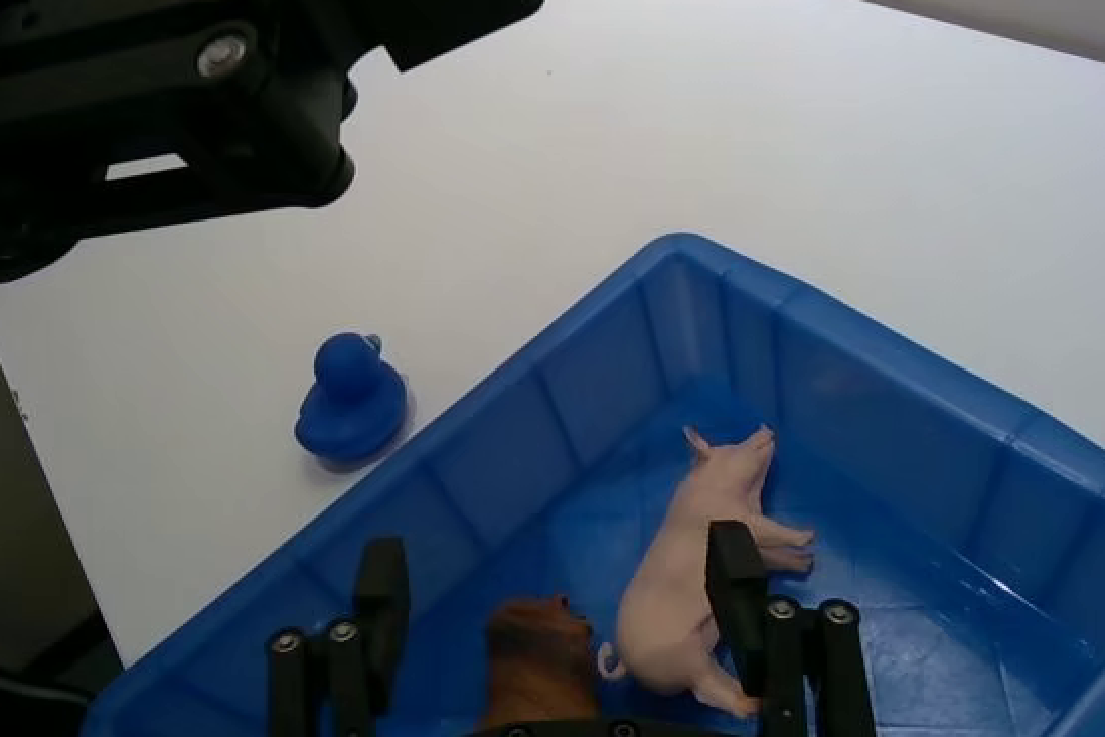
Does the small blue duck toy located at 357,403 measure less than 96 mm from side to side? (yes/no) yes
Which is closer to where the photo was taken from, the pig located at 665,635 or the small blue duck toy located at 357,403? pig
Estimate the camera's range to the blue box located at 1009,562. (in mm) 229
Straight-line distance, the pig located at 665,635 to the blue box located at 1009,562 in mm? 102
how far away is the orange-brown furry animal doll located at 540,645 from the camera in this shot
(in mm) 238
